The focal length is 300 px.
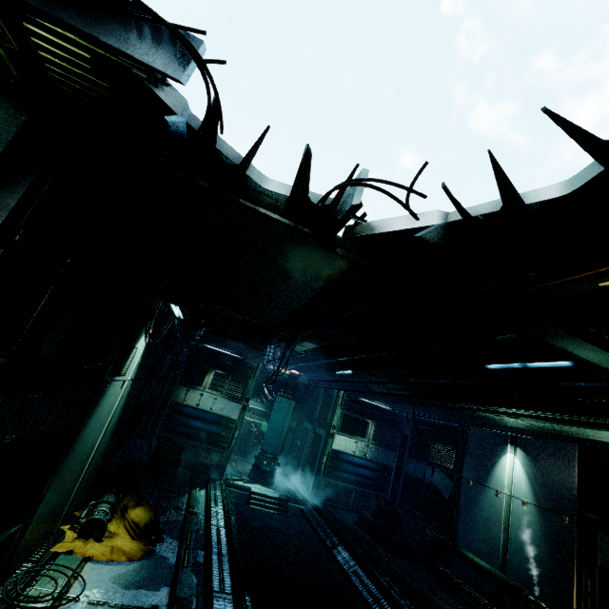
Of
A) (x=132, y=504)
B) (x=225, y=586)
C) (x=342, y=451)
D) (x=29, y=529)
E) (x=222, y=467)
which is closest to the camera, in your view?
(x=29, y=529)

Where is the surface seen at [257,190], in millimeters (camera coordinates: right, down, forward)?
(-371, -896, 2398)

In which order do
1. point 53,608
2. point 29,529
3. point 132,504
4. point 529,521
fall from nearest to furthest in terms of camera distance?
point 53,608 < point 29,529 < point 132,504 < point 529,521

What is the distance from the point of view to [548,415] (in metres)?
5.48

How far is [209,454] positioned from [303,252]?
36.0ft

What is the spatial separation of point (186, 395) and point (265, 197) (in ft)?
35.0

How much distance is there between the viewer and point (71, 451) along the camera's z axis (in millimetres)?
4508

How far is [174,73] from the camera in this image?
1.33 meters

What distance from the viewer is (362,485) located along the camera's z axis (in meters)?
12.6

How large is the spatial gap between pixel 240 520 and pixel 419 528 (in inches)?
256

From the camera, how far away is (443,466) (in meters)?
10.9

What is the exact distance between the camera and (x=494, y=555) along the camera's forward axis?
8.32 m

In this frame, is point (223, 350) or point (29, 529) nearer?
point (29, 529)

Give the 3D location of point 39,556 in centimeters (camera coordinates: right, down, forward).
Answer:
(-401, 381, 461)

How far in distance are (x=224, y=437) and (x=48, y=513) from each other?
7.34 meters

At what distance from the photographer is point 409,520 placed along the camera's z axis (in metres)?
11.7

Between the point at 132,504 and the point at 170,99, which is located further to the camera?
the point at 132,504

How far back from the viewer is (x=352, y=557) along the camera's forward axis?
826 cm

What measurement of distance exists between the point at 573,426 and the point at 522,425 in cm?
209

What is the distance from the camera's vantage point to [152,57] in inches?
51.9

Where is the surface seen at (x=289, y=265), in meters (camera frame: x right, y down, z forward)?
(-0.14, -0.37, 2.89)

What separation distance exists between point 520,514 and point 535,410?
495cm
